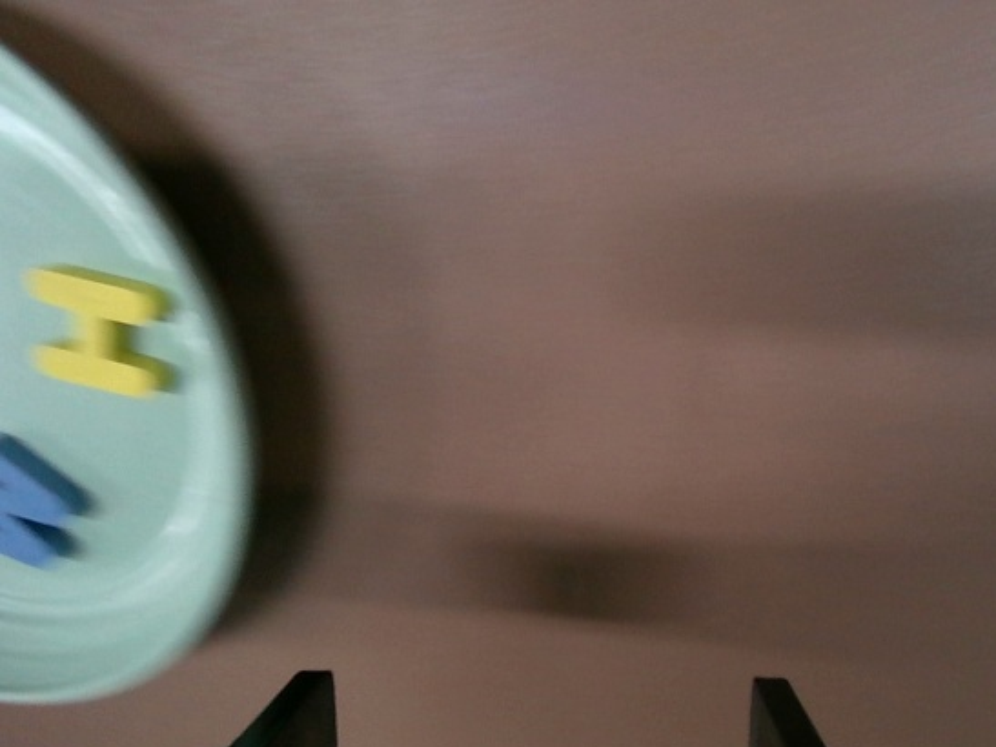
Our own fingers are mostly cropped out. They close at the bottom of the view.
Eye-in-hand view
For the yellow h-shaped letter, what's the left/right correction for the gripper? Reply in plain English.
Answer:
Should be 11.5 centimetres to the left.
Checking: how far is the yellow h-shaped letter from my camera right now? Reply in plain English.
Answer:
Roughly 18.1 centimetres from the viewpoint.
